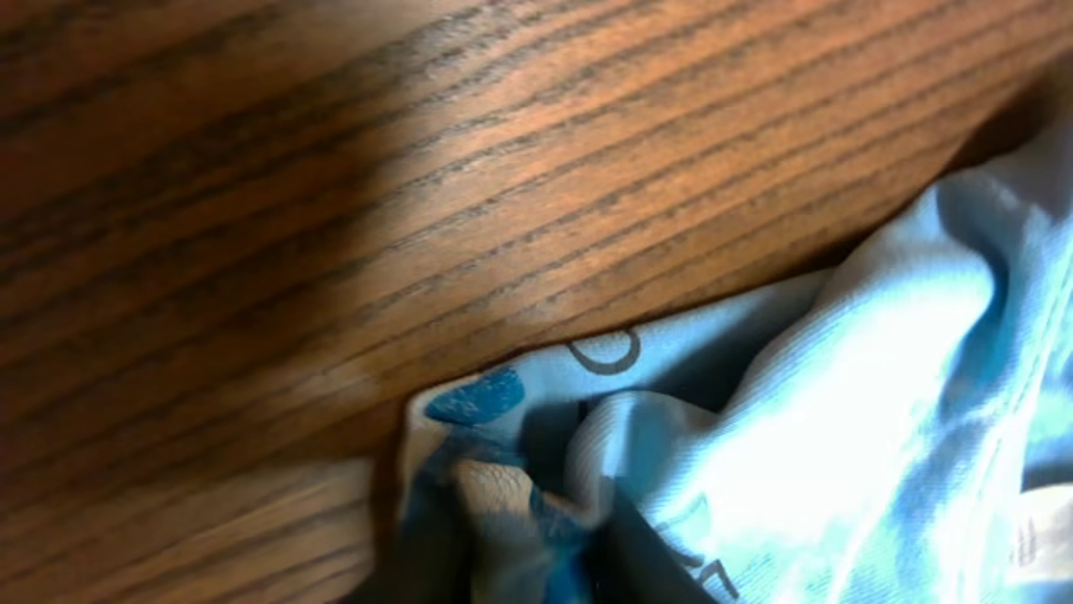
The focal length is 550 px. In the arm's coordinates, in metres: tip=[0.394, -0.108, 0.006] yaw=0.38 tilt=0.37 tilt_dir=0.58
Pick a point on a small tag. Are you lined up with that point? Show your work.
Small tag: at (1041, 556)
Spot straight below the gripper: (521, 473)
Error right in the picture ≈ 0.127 m
Error up in the picture ≈ -0.039 m
Picture right, in the arm's axes = (cos(yaw), sin(yaw)) = (cos(0.38), sin(0.38)) = (0.929, 0.371)
Picture up, in the arm's axes = (-sin(yaw), cos(yaw)) = (-0.371, 0.929)
Move = error right * picture right + error up * picture up = 0.127 * (0.929, 0.371) + (-0.039) * (-0.371, 0.929) = (0.132, 0.011) m
Goal = tip + move = (0.394, -0.108) + (0.132, 0.011) = (0.526, -0.097) m
Length of the move = sqrt(0.132^2 + 0.011^2) = 0.132 m
Lined up (within 0.02 m)? 0.132 >= 0.02, so no
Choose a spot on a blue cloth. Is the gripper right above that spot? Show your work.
Blue cloth: at (822, 421)
Spot straight below the gripper: (521, 473)
Error right in the picture ≈ 0.056 m
Error up in the picture ≈ 0.008 m
Picture right, in the arm's axes = (cos(yaw), sin(yaw)) = (cos(0.38), sin(0.38)) = (0.929, 0.371)
Picture up, in the arm's axes = (-sin(yaw), cos(yaw)) = (-0.371, 0.929)
Move = error right * picture right + error up * picture up = 0.056 * (0.929, 0.371) + 0.008 * (-0.371, 0.929) = (0.049, 0.028) m
Goal = tip + move = (0.394, -0.108) + (0.049, 0.028) = (0.443, -0.080) m
Length of the move = sqrt(0.049^2 + 0.028^2) = 0.056 m
Lined up (within 0.02 m)? 0.056 >= 0.02, so no
